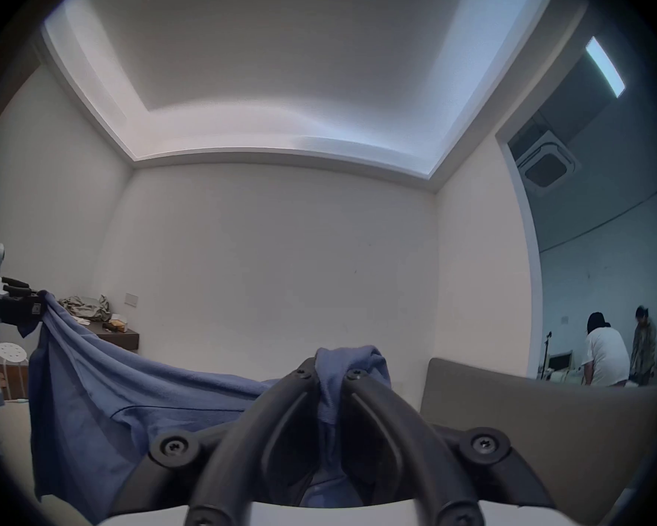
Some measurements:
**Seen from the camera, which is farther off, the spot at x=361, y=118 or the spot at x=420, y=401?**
spot at x=361, y=118

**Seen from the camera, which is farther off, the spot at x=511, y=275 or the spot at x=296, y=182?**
spot at x=296, y=182

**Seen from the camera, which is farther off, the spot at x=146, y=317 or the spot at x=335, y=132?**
spot at x=335, y=132

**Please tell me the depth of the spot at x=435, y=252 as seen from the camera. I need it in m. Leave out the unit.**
1.57

